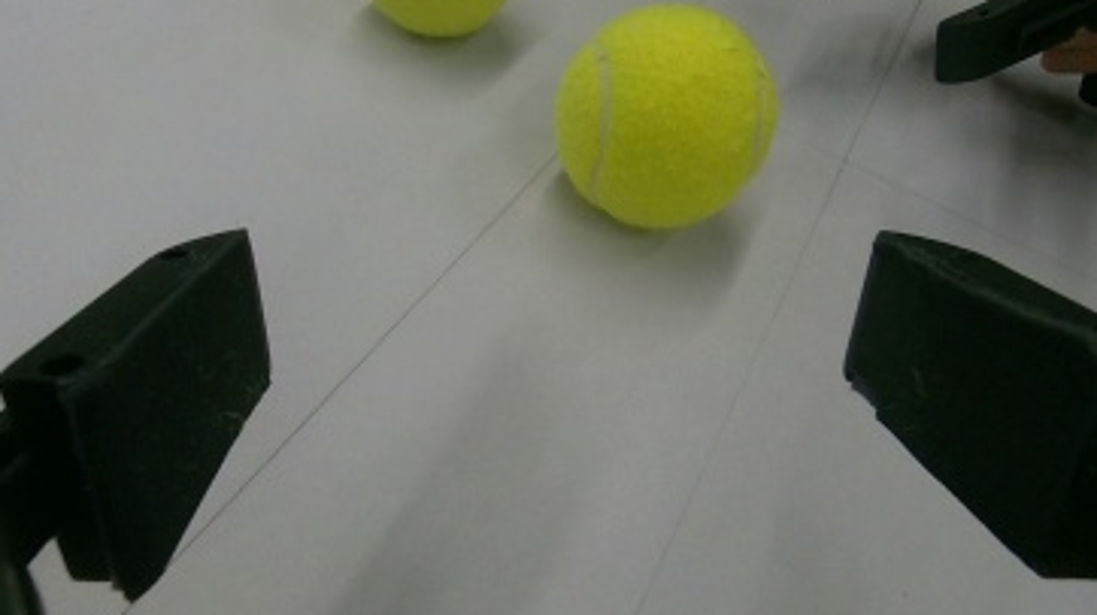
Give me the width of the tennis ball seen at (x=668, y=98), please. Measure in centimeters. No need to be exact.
Approx. 6cm.
